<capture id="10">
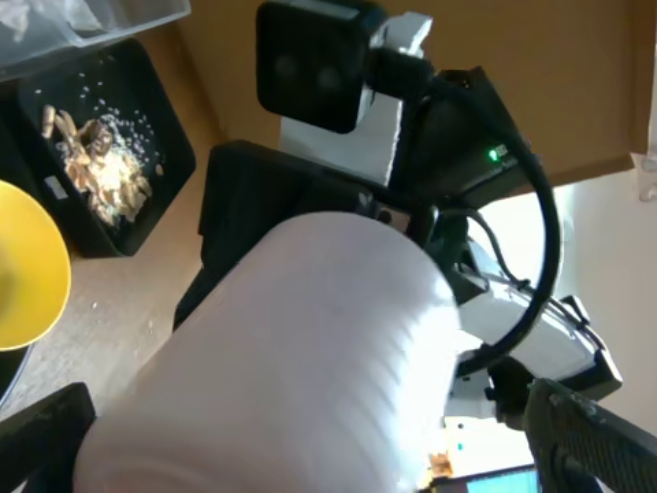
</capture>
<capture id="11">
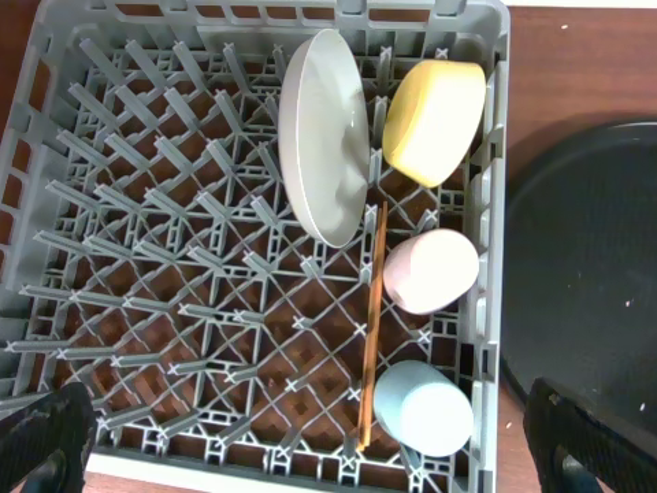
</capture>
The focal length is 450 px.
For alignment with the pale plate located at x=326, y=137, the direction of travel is right.
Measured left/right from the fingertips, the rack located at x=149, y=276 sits 17.9 centimetres to the left.
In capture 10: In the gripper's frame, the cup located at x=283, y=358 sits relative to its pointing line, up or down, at 1.6 centimetres up.
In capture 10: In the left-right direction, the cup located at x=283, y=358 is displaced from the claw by 0.5 centimetres to the left.
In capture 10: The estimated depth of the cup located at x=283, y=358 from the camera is 8.5 centimetres.
